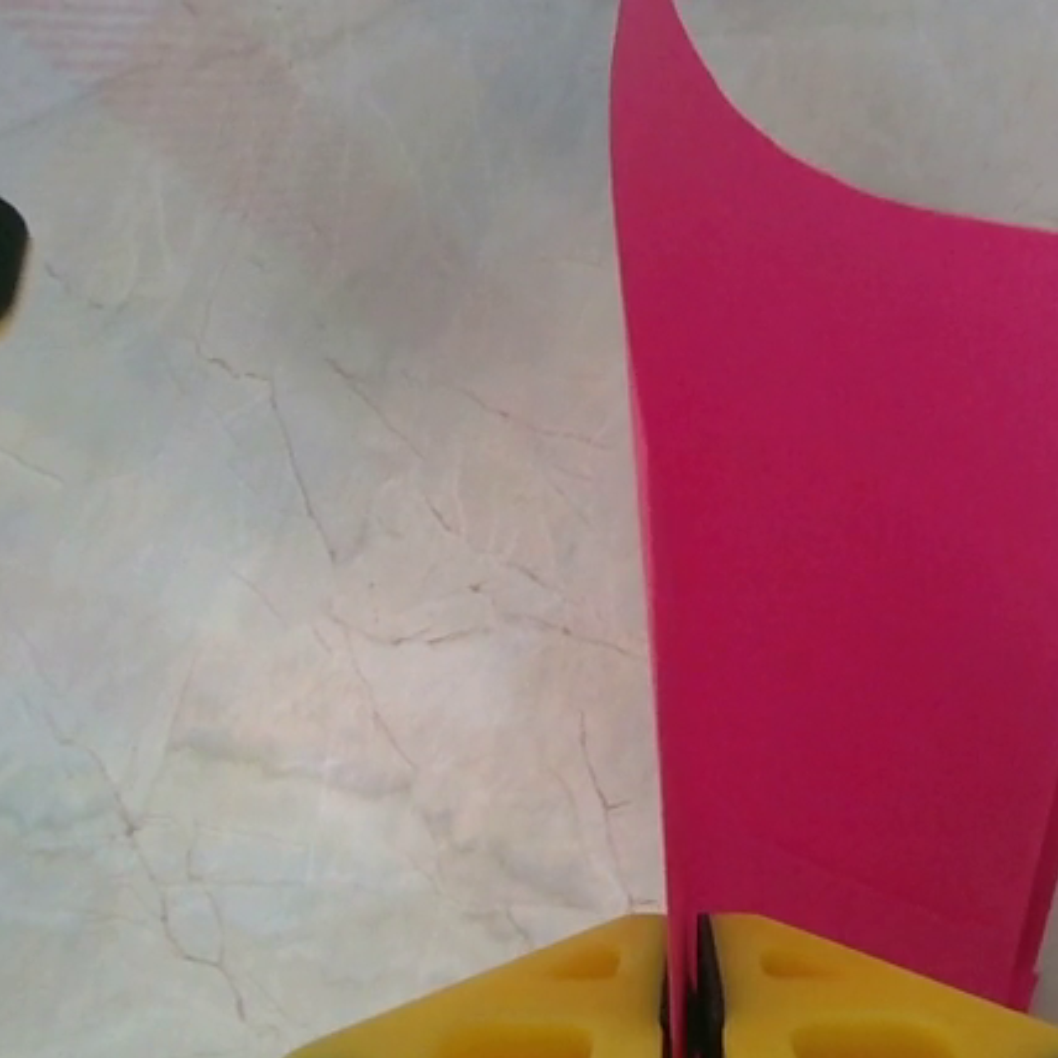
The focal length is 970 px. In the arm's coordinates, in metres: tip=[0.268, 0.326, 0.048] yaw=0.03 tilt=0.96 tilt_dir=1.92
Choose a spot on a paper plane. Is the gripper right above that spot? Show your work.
Paper plane: pixel (886, 545)
Going straight down, the gripper lands at: (814, 982)
Gap right in the picture ~ 0.017 m
Gap up in the picture ~ 0.058 m
Picture right, in the arm's axes = (cos(yaw), sin(yaw)) = (cos(0.03), sin(0.03)) = (1.000, 0.030)
Picture up, in the arm's axes = (-sin(yaw), cos(yaw)) = (-0.030, 1.000)
Move = gap right * picture right + gap up * picture up = 0.017 * (1.000, 0.030) + 0.058 * (-0.030, 1.000) = (0.015, 0.059) m
Target = tip + move = (0.268, 0.326) + (0.015, 0.059) = (0.283, 0.385) m
Length of the move = sqrt(0.015**2 + 0.059**2) = 0.061 m
Lined up (within 0.02 m)? 0.061 >= 0.02, so no
